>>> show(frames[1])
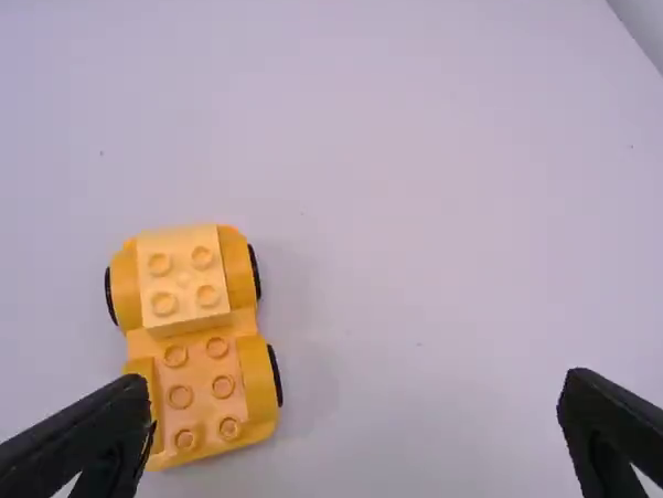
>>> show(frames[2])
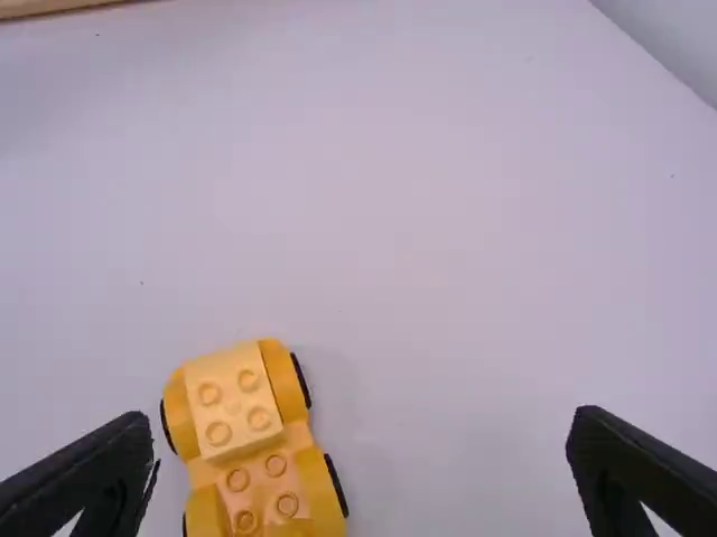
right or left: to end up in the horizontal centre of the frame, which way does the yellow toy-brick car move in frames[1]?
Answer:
right
